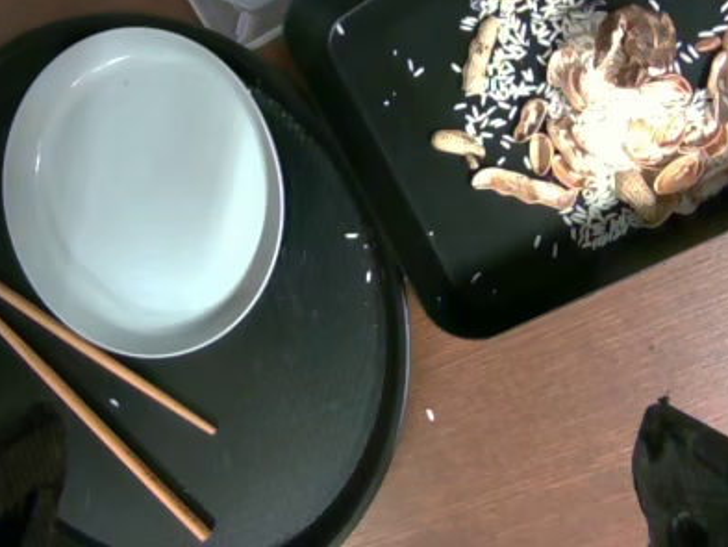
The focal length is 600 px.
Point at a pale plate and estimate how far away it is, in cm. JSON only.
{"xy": [139, 167], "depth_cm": 36.1}
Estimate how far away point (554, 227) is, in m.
0.297
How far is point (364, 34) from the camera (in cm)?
31.7
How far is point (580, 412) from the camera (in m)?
0.303
